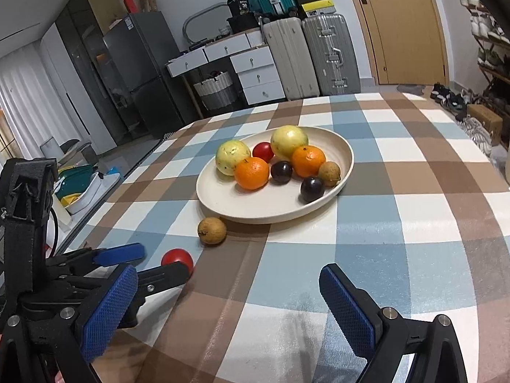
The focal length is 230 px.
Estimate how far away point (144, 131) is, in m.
2.615
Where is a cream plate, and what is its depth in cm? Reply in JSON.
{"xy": [273, 203], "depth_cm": 24.5}
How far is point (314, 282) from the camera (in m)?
0.161
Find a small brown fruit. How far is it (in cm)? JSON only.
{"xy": [330, 175], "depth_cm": 21.5}
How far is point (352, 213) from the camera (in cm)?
19.7
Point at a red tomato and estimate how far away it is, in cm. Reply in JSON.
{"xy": [176, 254], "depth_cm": 20.0}
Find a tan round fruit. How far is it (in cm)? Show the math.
Pixel: (210, 228)
Edge pixels: (197, 231), (226, 231)
Size in the image = 226 - 197 = 29 px
Actual size ≈ 2.9 cm
Distance = focal length × actual size / size in the image = 230 × 2.9 / 29 = 23.0 cm
